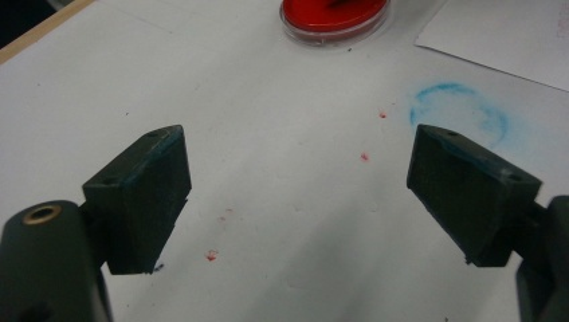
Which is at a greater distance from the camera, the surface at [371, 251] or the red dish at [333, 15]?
red dish at [333, 15]
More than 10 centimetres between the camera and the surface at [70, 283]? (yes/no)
No
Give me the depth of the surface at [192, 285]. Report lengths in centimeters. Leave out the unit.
13.9
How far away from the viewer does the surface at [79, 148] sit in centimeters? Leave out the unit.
20.8
